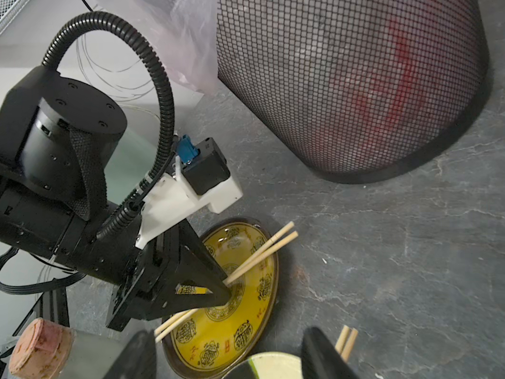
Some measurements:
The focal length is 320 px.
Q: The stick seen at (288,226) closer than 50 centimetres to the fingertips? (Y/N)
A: Y.
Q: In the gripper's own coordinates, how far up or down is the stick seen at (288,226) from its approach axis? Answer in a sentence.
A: It's 10.5 centimetres down.
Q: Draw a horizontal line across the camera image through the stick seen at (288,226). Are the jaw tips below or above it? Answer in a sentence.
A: The jaw tips appear below the stick seen at (288,226) in the camera image.
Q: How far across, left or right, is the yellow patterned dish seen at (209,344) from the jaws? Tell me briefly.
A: Around 1.8 centimetres to the left.
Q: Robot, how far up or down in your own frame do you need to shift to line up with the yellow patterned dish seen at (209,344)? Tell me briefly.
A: 18.6 centimetres down.
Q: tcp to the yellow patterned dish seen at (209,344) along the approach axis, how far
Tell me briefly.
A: Roughly 13.2 centimetres ahead of the tips.
